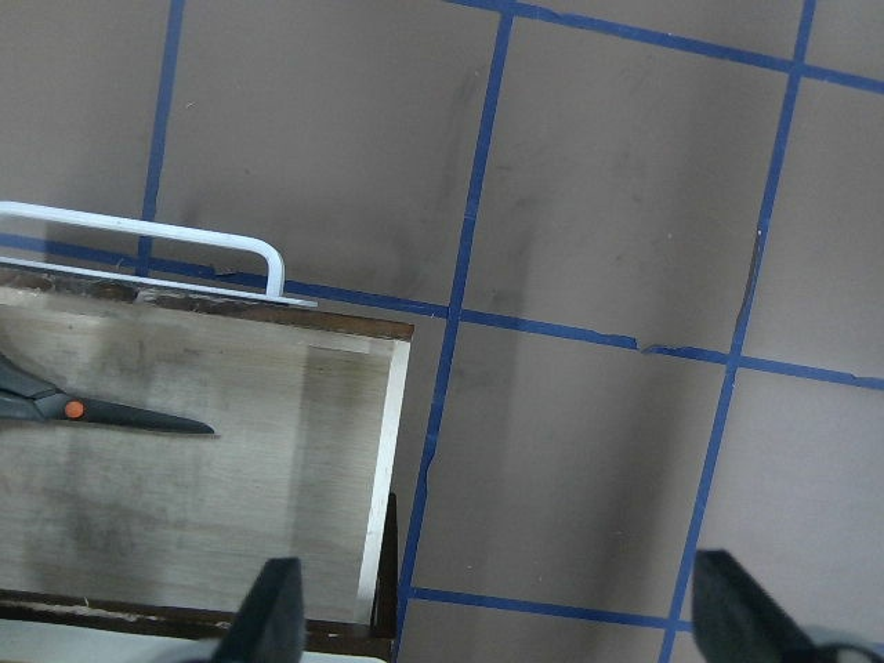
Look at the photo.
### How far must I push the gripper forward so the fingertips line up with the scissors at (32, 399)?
22.0cm.

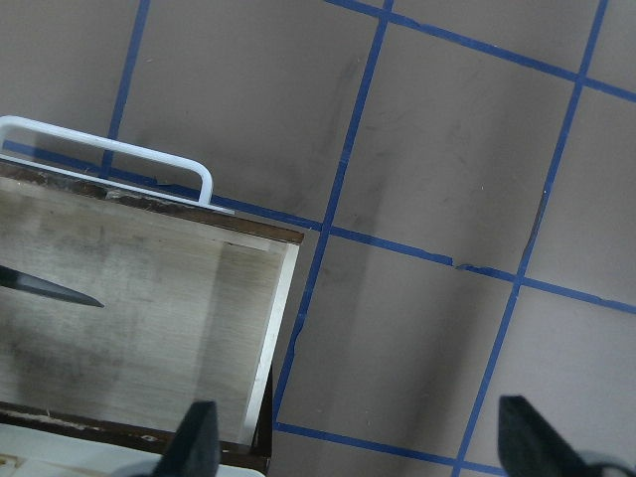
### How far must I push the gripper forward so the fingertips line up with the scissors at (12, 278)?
21.6cm.

